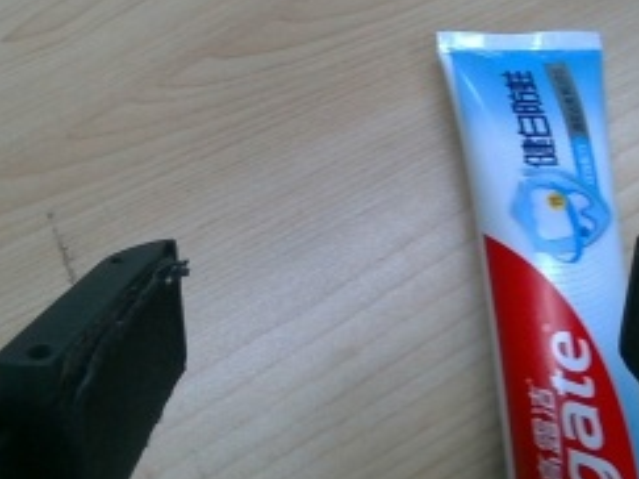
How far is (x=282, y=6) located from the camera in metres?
0.223

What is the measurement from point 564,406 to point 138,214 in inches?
6.09

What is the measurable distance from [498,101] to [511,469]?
0.371 feet

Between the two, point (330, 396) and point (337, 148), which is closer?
point (330, 396)

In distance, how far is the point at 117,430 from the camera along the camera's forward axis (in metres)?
0.076

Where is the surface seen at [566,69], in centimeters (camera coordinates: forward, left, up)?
(19.1, -8.5, 5.8)

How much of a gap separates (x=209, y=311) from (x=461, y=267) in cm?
8.7

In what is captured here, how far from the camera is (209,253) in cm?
20.3

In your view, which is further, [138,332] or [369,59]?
[369,59]

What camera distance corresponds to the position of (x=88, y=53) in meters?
0.231

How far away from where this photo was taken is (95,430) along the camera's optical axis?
0.070m

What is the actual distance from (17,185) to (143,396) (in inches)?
6.65

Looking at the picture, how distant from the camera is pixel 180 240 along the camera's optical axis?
206 mm

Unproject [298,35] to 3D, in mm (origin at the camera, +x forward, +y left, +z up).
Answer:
(219, 8, 78)

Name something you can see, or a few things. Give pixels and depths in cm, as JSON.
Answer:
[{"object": "tube", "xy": [564, 317], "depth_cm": 15.5}]

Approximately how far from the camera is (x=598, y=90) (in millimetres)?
187

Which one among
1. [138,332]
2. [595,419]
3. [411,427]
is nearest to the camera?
[138,332]

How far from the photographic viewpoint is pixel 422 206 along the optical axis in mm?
197
